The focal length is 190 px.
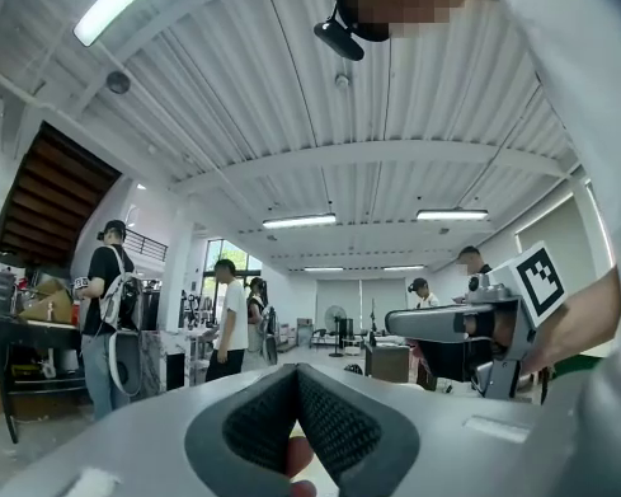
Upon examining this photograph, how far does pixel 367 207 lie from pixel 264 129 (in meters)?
2.00

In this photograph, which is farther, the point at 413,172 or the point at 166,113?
the point at 413,172

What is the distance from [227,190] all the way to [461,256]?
2970 mm

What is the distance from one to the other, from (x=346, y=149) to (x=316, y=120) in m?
0.43

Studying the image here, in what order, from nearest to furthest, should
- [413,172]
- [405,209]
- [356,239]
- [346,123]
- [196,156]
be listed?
[346,123], [196,156], [413,172], [405,209], [356,239]

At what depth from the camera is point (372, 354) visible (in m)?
2.06

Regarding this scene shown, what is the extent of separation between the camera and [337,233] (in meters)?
3.92

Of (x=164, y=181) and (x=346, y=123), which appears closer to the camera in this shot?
(x=346, y=123)

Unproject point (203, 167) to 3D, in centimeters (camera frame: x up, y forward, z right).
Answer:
(107.4, 218.3, -134.9)

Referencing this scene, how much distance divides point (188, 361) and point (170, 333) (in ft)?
1.49

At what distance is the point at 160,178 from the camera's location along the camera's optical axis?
6.766 ft

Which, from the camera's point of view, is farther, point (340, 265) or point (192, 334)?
point (340, 265)

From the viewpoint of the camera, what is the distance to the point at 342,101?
1.48 metres

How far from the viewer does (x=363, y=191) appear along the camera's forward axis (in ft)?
8.94

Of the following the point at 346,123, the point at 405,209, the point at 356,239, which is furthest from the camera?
the point at 356,239

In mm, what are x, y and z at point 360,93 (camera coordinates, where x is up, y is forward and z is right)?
(1322, 1395, 431)

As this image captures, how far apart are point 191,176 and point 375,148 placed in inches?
92.41

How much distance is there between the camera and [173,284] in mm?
2228

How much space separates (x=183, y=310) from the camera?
2626 millimetres

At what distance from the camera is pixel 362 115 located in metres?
1.60

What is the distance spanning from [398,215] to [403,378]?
101.35 inches

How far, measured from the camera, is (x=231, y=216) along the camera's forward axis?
135.18 inches

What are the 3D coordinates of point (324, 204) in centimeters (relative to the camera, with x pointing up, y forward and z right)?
(71.5, 305.3, 22.5)
